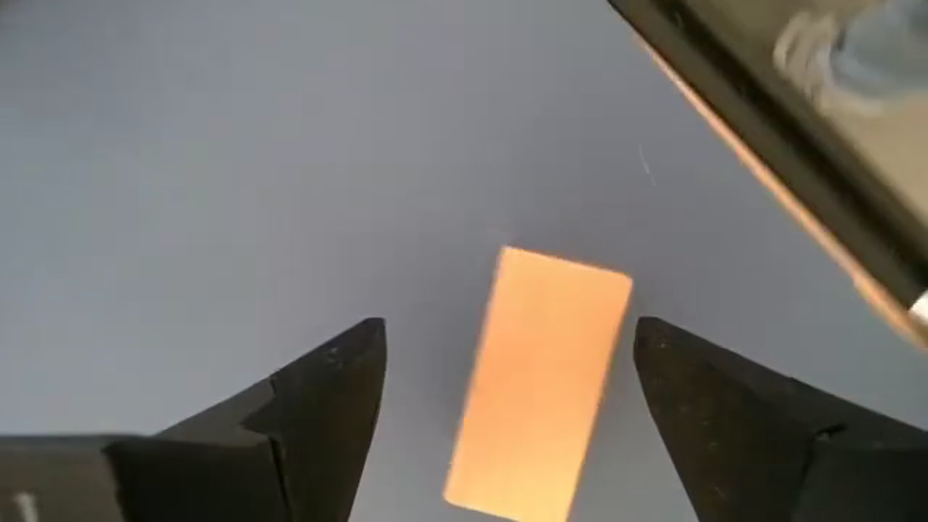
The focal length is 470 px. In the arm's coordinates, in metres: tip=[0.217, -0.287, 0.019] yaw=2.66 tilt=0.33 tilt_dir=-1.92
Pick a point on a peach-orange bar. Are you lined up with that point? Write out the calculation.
Peach-orange bar: at (558, 299)
Spot straight below the gripper: (510, 341)
Gap right in the image ~ 0.012 m
Gap up in the image ~ 0.010 m
Image right, in the arm's axes = (cos(yaw), sin(yaw)) = (cos(2.66), sin(2.66)) = (-0.886, 0.463)
Image up, in the arm's axes = (-sin(yaw), cos(yaw)) = (-0.463, -0.886)
Move = gap right * image right + gap up * image up = 0.012 * (-0.886, 0.463) + 0.010 * (-0.463, -0.886) = (-0.015, -0.003) m
Goal = tip + move = (0.217, -0.287) + (-0.015, -0.003) = (0.202, -0.290) m
Length of the move = sqrt((-0.015)**2 + (-0.003)**2) = 0.015 m
Lined up (within 0.02 m)? 0.015 < 0.02, so yes
